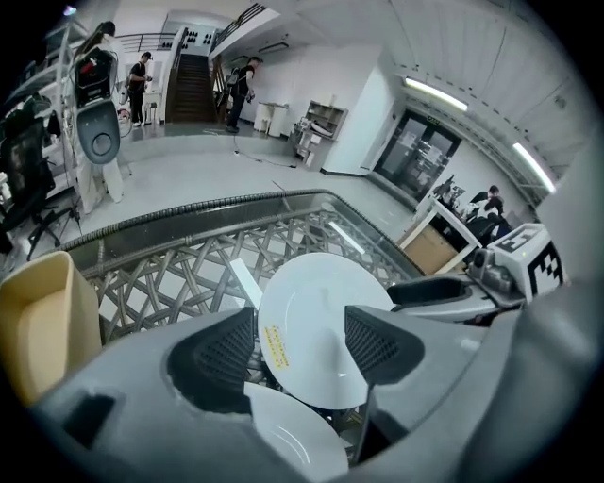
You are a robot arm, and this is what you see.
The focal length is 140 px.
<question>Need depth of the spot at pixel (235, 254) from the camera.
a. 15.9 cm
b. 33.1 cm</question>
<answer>a</answer>
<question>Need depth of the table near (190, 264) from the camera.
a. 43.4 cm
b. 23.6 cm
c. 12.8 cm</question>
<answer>c</answer>
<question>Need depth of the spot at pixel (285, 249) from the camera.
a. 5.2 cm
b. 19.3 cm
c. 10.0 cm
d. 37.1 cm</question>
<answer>b</answer>
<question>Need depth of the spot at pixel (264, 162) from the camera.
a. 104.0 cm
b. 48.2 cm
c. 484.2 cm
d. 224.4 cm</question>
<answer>d</answer>
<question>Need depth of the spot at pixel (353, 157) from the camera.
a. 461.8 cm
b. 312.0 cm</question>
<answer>b</answer>
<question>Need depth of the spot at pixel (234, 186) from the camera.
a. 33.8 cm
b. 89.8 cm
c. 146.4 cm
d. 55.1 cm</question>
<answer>c</answer>
